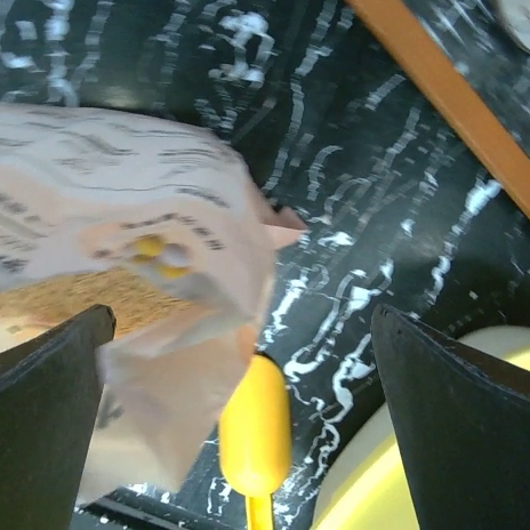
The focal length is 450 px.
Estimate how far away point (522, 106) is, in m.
0.287
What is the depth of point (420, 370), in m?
0.108
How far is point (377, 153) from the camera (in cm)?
30.1
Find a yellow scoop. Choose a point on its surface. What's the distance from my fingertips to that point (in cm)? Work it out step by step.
Where the fingertips would meet: pixel (243, 319), depth ≈ 14.9 cm
Yellow scoop: pixel (256, 416), depth ≈ 34.3 cm
Ahead = object depth − fingertip depth = 34.3 − 14.9 = 19.4 cm
Right of the fingertips ≈ 0.8 cm
Down from the fingertips ≈ 10.0 cm
Straight-line distance = √(ahead² + right² + down²) = √(19.4² + 0.8² + 10.0²) = 21.8 cm
